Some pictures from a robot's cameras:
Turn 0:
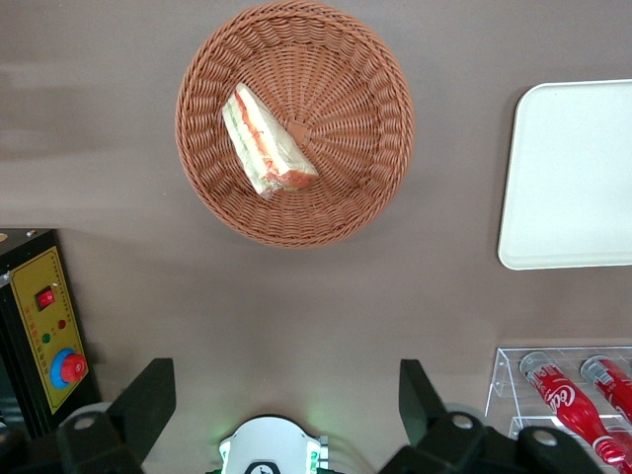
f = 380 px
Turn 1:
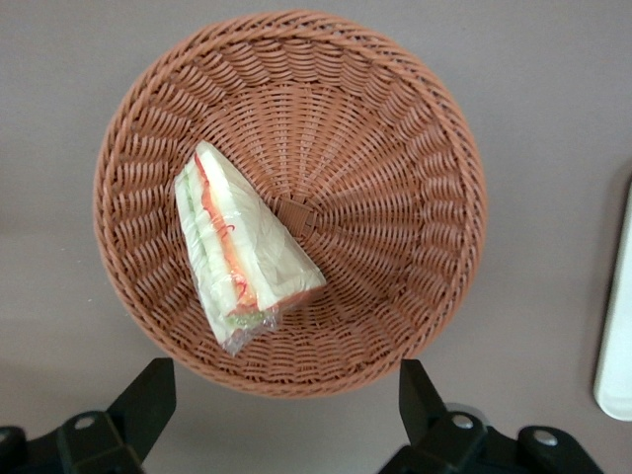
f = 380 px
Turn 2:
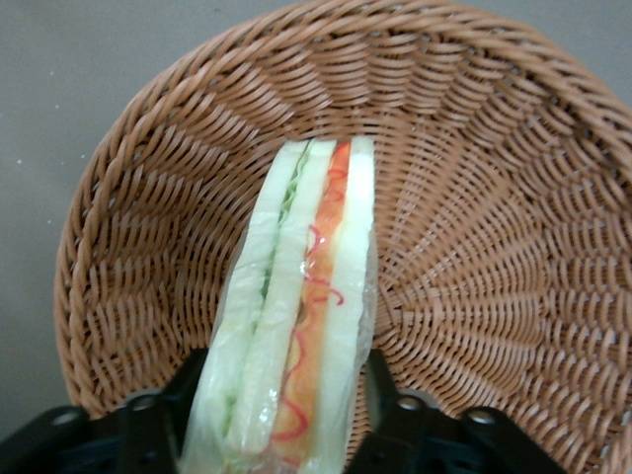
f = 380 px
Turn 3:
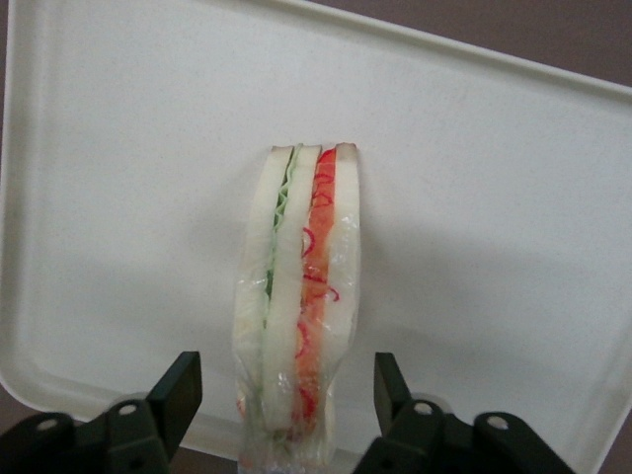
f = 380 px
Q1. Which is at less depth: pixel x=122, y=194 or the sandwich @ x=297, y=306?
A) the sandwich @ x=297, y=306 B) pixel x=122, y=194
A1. A

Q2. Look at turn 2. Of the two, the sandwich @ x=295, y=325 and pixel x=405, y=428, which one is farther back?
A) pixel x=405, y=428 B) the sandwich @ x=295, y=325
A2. B

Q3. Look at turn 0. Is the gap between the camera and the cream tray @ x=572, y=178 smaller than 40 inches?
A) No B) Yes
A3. B

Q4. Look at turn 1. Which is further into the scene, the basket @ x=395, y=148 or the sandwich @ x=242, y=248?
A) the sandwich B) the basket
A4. B

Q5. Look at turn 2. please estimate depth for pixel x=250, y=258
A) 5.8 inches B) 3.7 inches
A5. A

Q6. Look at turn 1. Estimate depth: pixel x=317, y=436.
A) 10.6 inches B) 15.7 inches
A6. B

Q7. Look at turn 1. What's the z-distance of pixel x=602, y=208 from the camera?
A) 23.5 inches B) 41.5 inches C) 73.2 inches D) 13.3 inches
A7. D

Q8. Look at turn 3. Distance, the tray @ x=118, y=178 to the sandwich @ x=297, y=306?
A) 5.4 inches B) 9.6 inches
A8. A

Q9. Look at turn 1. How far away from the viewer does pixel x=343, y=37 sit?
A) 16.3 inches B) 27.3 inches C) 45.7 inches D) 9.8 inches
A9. D

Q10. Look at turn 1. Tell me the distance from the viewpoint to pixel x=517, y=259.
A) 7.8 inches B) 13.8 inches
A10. B

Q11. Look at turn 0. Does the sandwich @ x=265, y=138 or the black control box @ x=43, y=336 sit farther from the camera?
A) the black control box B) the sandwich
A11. A

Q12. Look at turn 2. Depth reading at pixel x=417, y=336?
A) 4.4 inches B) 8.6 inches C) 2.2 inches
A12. B

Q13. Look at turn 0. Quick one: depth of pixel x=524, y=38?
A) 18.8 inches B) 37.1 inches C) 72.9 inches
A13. A

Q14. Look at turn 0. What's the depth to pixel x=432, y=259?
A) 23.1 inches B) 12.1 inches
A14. A

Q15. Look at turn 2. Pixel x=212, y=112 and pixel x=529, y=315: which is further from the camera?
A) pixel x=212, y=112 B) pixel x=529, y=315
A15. B

